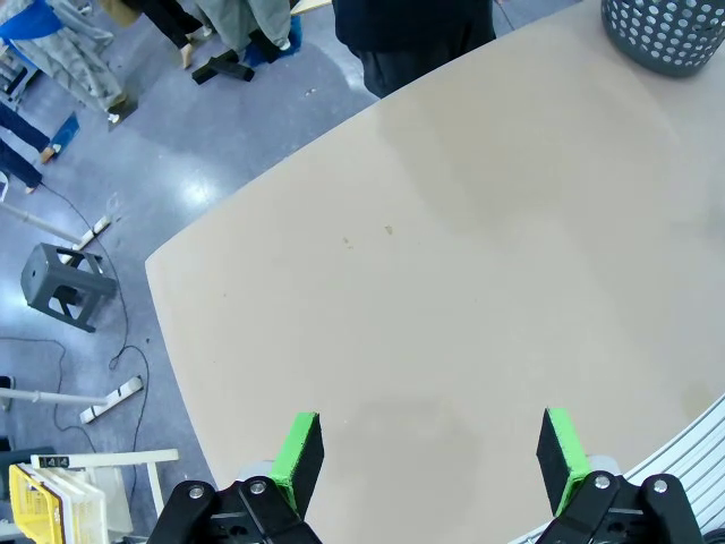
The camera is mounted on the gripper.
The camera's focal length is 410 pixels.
The spot at 204,445 sits 0.514 m from the camera.
distance from the spot at 594,249 to the spot at 693,459 is roughly 0.287 m
Seen from the camera, the spot at 503,320 lies at a depth of 0.442 m.
The segment joining the spot at 503,320 and the spot at 204,445 has a length of 0.430 m.
Measured point to point, the spot at 673,483 and the spot at 497,265 are 0.402 m apart.
Seen from the camera, the spot at 693,459 lies further off than the spot at 673,483 by about 0.259 m.
Measured from the camera, the spot at 594,249 is 0.427 m away.
